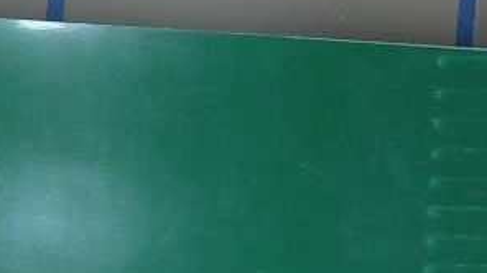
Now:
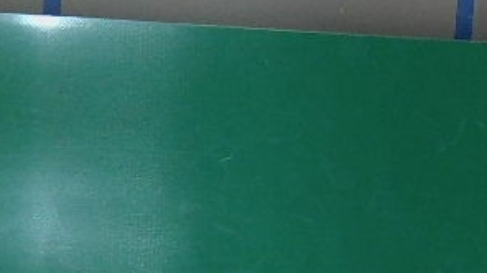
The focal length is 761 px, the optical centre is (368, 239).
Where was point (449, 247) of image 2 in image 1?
[451, 252]
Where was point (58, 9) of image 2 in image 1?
[60, 13]
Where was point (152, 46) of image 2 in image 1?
[155, 52]
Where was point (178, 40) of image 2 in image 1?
[181, 46]
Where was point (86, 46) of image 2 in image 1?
[89, 52]
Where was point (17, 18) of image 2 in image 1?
[20, 24]
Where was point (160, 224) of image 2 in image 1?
[162, 229]
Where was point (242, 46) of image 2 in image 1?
[245, 52]
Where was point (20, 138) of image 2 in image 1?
[23, 144]
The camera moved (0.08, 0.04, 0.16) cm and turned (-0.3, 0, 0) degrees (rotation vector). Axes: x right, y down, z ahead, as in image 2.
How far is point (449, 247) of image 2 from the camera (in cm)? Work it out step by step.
Match in image 1: (451, 252)
Lens distortion: small
Without the rotation = (451, 252) rotated by (0.3, 0, 0) degrees = (451, 248)
Parallax in x = 451 - 449 = 2 px, too small to triangulate
Estimated depth ≈ 39.0 cm
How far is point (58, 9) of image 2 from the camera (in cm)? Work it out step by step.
Match in image 1: (60, 13)
Lens distortion: small
Without the rotation = (60, 13) rotated by (0.3, 0, 0) degrees = (60, 9)
Parallax in x = 60 - 58 = 2 px, too small to triangulate
Estimated depth ≈ 44.5 cm
